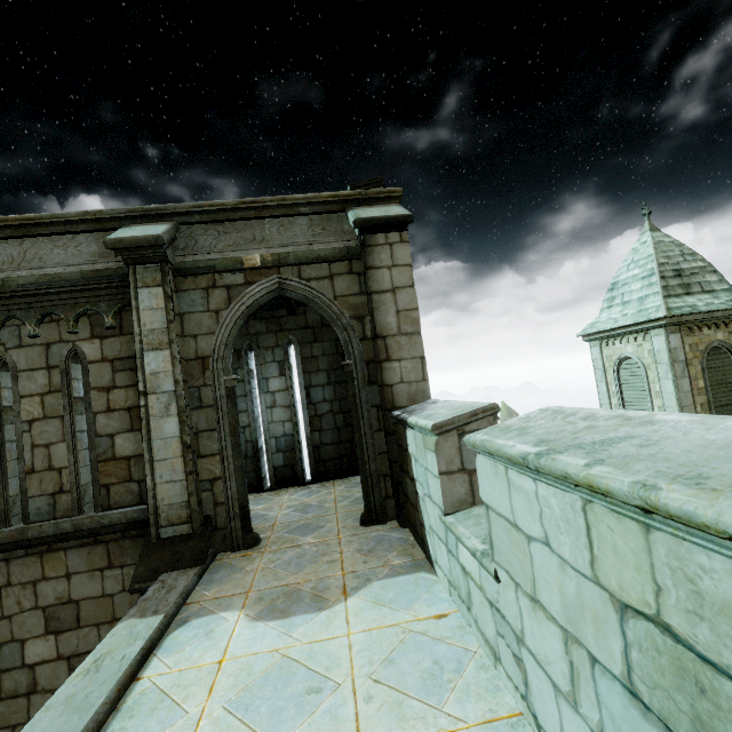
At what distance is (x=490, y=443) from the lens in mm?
2150

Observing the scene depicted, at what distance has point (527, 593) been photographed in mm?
1973

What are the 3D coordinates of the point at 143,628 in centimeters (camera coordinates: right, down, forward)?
(-214, 252, 352)

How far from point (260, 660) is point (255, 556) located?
2149 mm

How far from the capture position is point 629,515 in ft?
4.09

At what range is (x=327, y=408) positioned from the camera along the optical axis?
8867 mm

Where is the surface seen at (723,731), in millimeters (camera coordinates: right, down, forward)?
(951, 973, 974)

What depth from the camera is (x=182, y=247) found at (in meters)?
5.71

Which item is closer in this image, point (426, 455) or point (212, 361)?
point (426, 455)

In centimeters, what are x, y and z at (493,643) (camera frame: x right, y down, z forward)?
(89, 193, 255)

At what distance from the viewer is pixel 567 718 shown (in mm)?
1716

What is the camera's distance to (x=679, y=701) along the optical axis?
1.09 m

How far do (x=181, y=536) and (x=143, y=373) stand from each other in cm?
234

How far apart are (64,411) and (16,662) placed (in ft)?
11.4

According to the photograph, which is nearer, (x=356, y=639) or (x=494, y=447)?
(x=494, y=447)

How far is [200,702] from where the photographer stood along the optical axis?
2639 mm

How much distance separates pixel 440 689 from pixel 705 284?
76.3ft

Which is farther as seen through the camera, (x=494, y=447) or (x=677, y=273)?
(x=677, y=273)

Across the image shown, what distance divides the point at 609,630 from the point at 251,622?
330cm

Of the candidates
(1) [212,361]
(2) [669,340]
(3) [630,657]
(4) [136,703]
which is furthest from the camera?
(2) [669,340]

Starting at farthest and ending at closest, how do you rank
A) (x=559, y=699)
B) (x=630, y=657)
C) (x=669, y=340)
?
(x=669, y=340) → (x=559, y=699) → (x=630, y=657)

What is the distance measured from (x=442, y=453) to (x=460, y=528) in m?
0.64

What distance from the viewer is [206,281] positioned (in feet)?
18.3
